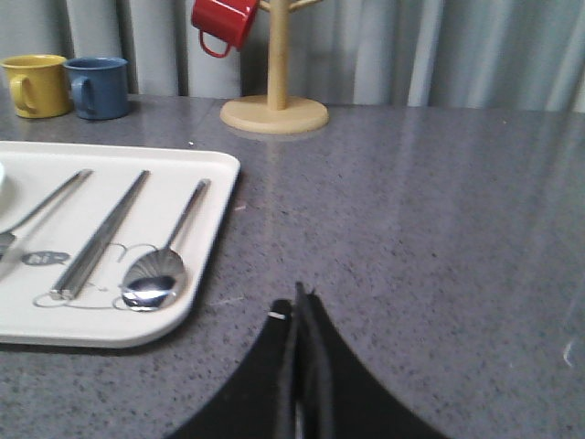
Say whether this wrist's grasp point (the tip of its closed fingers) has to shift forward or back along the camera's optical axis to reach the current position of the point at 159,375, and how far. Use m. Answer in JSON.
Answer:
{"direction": "forward", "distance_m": 0.114}

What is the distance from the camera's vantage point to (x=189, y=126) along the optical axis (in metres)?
0.570

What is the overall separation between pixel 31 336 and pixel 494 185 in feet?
1.333

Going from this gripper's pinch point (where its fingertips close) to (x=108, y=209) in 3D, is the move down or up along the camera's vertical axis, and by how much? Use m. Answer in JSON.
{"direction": "up", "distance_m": 0.031}

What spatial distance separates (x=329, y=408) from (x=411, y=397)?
0.178 meters

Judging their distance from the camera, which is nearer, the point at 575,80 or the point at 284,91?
the point at 284,91

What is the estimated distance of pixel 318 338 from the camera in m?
0.090

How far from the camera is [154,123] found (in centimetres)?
57.6

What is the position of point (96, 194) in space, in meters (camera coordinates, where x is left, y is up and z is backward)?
(0.169, 0.013, -0.397)

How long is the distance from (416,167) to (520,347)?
0.834ft

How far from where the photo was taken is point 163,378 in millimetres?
230

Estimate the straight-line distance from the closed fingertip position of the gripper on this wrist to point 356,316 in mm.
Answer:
163

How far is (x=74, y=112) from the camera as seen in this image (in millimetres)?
609

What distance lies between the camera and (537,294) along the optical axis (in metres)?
0.298

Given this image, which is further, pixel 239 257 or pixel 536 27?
pixel 536 27

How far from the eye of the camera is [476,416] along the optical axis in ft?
0.710

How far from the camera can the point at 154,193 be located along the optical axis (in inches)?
15.84

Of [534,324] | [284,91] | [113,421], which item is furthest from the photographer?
[284,91]

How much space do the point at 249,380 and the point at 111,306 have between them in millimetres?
221

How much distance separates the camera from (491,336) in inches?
10.37

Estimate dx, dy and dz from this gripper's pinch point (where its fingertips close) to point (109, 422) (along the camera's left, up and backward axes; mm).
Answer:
(85, -65, -90)

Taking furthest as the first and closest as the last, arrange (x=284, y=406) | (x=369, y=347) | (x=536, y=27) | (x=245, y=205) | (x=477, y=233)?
1. (x=536, y=27)
2. (x=245, y=205)
3. (x=477, y=233)
4. (x=369, y=347)
5. (x=284, y=406)

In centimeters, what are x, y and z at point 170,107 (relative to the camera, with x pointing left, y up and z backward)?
(16.8, 14.3, -63.9)

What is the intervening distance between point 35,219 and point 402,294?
0.937 ft

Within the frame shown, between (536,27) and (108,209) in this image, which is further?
(536,27)

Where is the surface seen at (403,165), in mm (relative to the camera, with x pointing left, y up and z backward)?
(-122, 46, -483)

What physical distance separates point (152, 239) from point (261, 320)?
0.396ft
